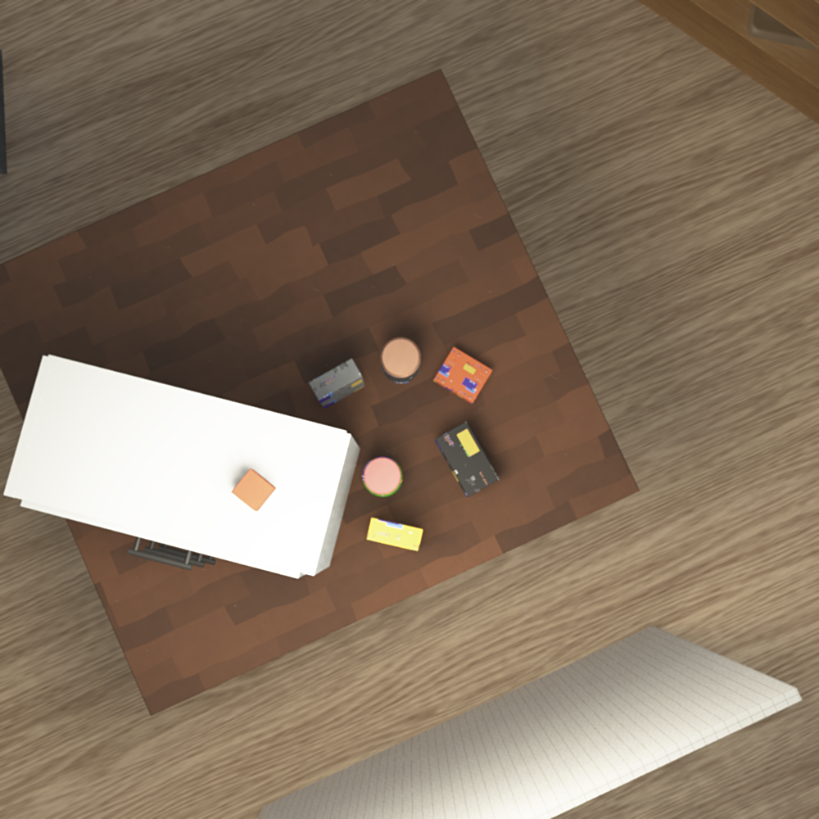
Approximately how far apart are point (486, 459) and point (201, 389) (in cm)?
56.2

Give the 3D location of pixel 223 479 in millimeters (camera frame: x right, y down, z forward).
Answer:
(-295, 111, 2033)

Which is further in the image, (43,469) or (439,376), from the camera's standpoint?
(439,376)

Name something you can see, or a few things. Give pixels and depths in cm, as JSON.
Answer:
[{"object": "can", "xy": [400, 359], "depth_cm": 233.9}]

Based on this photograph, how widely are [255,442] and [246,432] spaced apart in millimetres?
22

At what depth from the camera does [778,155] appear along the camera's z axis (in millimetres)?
3209

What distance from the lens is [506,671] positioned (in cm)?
309.9

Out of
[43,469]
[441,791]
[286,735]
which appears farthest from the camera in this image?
[286,735]

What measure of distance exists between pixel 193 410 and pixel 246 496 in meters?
0.17

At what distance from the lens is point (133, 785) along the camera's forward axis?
10.091 ft

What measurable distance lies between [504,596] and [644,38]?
1444 millimetres

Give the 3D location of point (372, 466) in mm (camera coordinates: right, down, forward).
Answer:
(-67, 103, 2314)

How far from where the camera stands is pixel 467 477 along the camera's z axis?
2357 mm

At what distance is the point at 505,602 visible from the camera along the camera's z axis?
3.11 meters

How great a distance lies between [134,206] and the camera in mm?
2475

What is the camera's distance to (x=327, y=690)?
3.10m

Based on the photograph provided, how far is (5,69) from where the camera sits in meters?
3.23

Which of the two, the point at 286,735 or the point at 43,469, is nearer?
the point at 43,469
